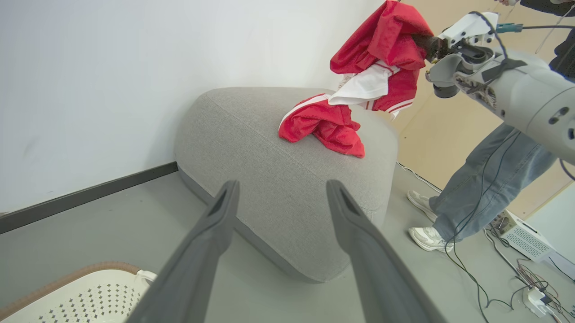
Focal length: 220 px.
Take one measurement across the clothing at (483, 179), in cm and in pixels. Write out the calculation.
Actual size ≈ 26.1 cm
Edges: (466, 161), (507, 206)
Apparent size = sqrt((507 - 466)^2 + (206 - 161)^2) = 61 px
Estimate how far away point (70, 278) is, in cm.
27.9
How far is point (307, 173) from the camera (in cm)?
45.1
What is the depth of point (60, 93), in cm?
34.9
